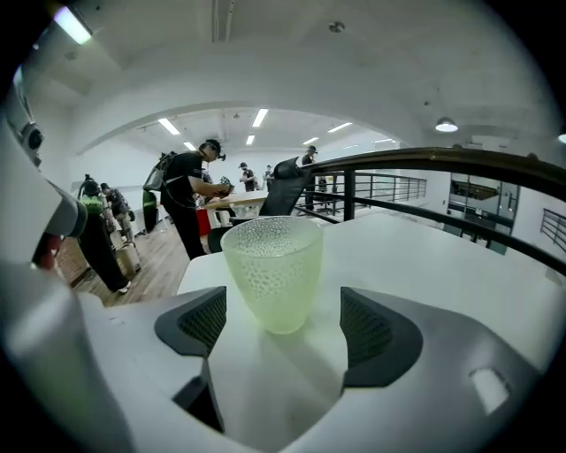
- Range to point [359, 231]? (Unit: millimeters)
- 313 mm.
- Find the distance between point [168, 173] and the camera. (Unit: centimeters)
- Point [168, 173] sits about 90.6 cm away.
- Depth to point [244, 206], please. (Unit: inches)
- That's 47.8 in.
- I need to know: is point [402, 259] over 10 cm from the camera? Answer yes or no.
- Yes
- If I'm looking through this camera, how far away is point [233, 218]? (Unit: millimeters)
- 648 mm from the camera.
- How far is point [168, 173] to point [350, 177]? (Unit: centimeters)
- I'd say 140.0 cm.
